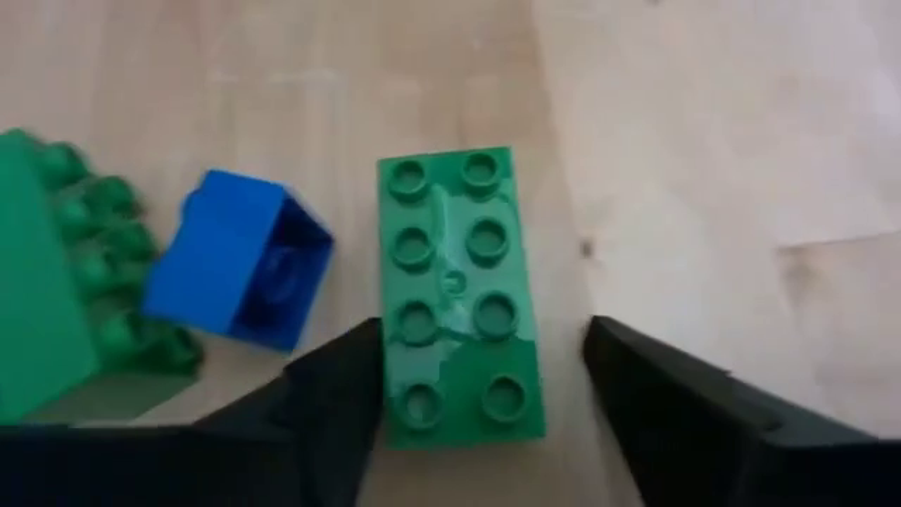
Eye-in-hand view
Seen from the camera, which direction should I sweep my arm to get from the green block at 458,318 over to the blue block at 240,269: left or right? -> Left.
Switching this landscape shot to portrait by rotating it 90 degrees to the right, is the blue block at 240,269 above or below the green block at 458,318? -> Above.
